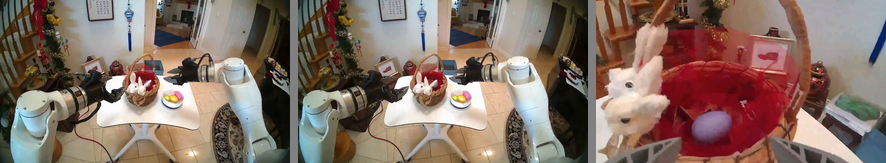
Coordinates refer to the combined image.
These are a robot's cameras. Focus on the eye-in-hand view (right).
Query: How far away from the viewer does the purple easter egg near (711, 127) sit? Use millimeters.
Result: Depth: 242 mm.
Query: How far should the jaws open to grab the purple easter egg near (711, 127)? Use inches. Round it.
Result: Maybe 2 in.
